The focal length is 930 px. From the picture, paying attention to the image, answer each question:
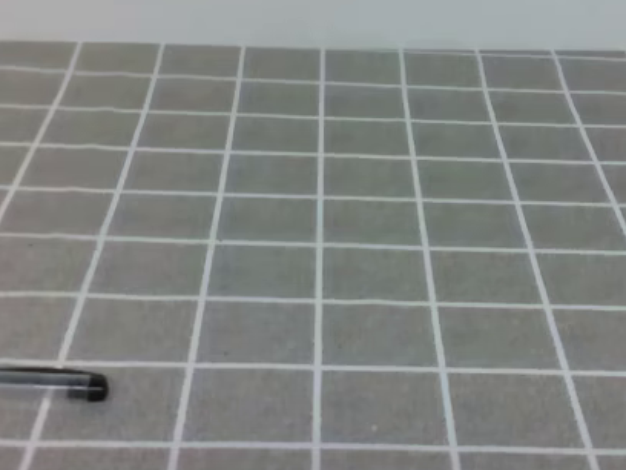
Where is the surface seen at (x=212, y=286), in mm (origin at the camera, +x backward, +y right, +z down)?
(-389, -42, 21)

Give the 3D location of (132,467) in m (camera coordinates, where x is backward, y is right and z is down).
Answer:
(-0.311, -0.060, 0.077)

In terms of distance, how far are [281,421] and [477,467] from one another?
2.76 inches

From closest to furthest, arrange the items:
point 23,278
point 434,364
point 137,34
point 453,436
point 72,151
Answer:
1. point 453,436
2. point 434,364
3. point 23,278
4. point 72,151
5. point 137,34

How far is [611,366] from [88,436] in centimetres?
19.7

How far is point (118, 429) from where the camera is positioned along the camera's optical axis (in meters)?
0.32

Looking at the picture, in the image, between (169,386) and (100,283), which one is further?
(100,283)

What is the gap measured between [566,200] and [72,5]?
11.98 inches

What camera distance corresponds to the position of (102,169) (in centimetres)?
45.7

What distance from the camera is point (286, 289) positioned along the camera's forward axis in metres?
0.39

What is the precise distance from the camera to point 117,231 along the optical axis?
418 millimetres

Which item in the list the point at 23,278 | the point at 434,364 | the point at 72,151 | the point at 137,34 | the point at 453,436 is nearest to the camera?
the point at 453,436

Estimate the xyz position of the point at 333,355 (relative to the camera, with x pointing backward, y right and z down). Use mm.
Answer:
(-357, 8, 46)

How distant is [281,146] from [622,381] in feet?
0.70

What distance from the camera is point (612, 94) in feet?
1.80

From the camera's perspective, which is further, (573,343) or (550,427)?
(573,343)

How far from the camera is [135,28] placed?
56.4cm

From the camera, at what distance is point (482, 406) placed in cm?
33.9

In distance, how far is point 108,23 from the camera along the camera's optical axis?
561 millimetres

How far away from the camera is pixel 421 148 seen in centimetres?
48.9

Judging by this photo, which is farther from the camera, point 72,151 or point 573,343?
point 72,151

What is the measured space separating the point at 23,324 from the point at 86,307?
0.02 meters

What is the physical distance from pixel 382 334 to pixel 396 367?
0.062ft
